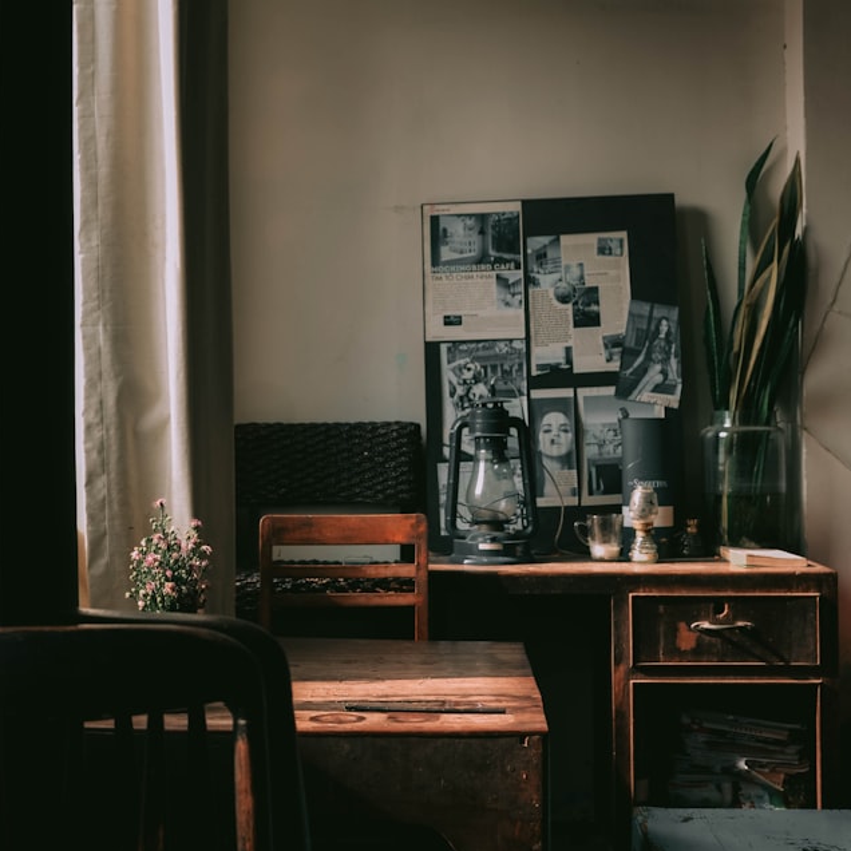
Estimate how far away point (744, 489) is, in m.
2.609
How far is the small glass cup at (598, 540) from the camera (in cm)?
258.4
